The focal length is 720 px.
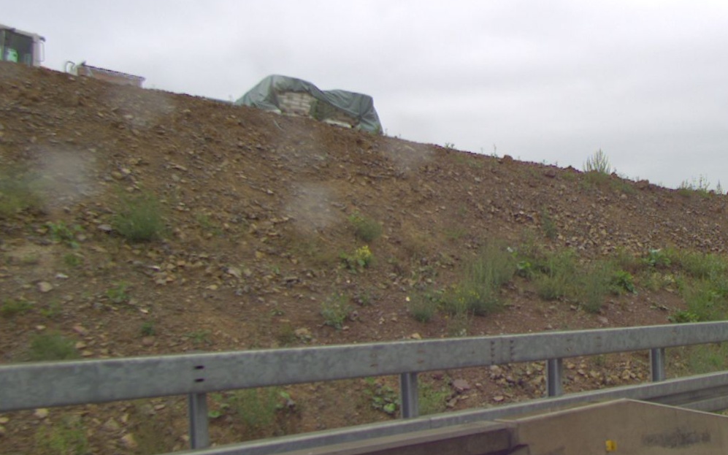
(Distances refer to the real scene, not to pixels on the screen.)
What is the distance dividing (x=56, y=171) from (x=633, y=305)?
9.60m

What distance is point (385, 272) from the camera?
37.3 ft

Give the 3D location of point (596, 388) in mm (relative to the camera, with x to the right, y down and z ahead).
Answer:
(3134, 2080, 9331)

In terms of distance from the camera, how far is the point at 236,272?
32.3 ft

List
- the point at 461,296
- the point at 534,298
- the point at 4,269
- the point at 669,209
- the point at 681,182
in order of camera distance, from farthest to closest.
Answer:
the point at 681,182
the point at 669,209
the point at 534,298
the point at 461,296
the point at 4,269

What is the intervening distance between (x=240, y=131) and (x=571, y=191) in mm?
8355

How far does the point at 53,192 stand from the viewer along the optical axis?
10.3m

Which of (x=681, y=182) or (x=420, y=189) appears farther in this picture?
(x=681, y=182)

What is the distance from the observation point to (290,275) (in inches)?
402

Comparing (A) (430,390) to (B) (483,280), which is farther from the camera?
(B) (483,280)

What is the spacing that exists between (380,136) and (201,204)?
275 inches

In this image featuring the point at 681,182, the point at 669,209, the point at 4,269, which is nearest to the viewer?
the point at 4,269

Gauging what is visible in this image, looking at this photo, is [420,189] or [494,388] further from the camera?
[420,189]

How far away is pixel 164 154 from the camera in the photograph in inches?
485

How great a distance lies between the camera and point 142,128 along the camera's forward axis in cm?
1262

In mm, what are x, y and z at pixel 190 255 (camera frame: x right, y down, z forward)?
(-2222, 363, 9968)

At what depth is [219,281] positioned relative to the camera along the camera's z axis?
9.54 meters

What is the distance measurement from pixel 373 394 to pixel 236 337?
1.69 m

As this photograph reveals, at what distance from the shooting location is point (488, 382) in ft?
29.2

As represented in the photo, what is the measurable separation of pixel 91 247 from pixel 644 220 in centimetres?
1405

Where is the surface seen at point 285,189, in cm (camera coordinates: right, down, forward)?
(-132, -62, 1296)

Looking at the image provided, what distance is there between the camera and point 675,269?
629 inches

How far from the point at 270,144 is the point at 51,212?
17.0 feet
